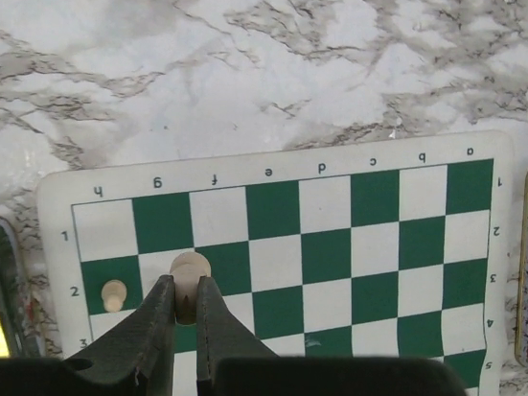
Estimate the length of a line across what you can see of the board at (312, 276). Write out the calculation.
Actual span ~ 33.6 cm
Endpoints: (48, 267), (503, 283)
Span in pixels = sqrt((503 - 48)**2 + (283 - 267)**2) = 455 px
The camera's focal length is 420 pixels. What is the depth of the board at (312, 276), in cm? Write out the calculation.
Depth = focal length * actual span / span in pixels = 420 * 33.6 / 455 = 31.0 cm
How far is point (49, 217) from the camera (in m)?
0.259
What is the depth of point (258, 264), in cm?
28.6
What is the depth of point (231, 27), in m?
0.255
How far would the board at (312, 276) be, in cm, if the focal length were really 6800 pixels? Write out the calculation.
Depth = focal length * actual span / span in pixels = 6800 * 33.6 / 455 = 502.2 cm
